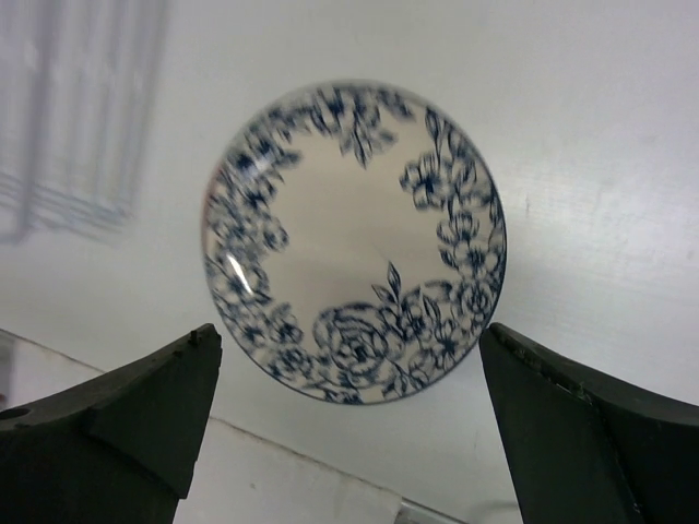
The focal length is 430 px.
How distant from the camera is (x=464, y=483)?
1.027 ft

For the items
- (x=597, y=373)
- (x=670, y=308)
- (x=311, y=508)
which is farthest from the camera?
(x=311, y=508)

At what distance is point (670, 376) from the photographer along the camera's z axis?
0.878ft

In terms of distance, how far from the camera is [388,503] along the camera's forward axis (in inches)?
13.01

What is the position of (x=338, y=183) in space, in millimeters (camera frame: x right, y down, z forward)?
(-11, -56, 295)

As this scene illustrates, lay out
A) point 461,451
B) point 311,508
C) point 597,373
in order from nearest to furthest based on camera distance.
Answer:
point 597,373, point 461,451, point 311,508

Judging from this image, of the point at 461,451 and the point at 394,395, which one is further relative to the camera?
the point at 461,451

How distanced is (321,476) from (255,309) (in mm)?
147

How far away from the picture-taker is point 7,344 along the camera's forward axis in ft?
1.418

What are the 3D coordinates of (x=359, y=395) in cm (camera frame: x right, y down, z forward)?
(0.3, 8.8, 28.8)

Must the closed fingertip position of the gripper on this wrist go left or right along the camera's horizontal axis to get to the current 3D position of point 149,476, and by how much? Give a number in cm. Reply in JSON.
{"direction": "left", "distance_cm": 4.4}

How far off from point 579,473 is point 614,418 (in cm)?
1.9

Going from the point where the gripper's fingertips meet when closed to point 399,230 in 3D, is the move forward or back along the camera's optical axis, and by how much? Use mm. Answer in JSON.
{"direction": "forward", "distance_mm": 134}

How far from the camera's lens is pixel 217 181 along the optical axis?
1.004 feet

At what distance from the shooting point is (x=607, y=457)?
74 millimetres

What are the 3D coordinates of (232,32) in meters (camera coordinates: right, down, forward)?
(-0.095, -0.180, 0.329)

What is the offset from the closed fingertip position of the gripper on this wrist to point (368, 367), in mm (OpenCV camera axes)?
(12, 47, 145)

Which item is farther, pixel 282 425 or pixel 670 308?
pixel 282 425

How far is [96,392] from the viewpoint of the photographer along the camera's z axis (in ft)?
0.286

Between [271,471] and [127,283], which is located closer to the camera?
[271,471]

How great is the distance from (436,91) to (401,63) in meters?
0.032

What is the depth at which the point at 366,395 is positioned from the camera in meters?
0.286

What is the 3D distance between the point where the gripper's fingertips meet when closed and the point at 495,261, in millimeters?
135

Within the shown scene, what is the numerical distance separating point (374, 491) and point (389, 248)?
19.4cm

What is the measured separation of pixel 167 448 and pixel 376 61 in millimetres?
277

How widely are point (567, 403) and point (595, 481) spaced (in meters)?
0.015

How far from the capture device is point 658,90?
25.4 centimetres
